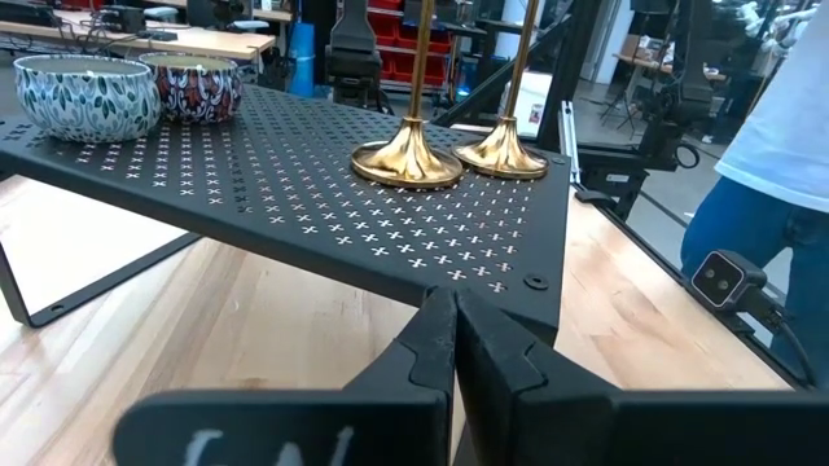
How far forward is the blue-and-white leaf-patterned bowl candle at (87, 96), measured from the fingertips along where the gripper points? 12.3 centimetres
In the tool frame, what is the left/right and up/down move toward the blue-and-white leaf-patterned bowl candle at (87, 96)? left 17.7 centimetres, then up 5.1 centimetres
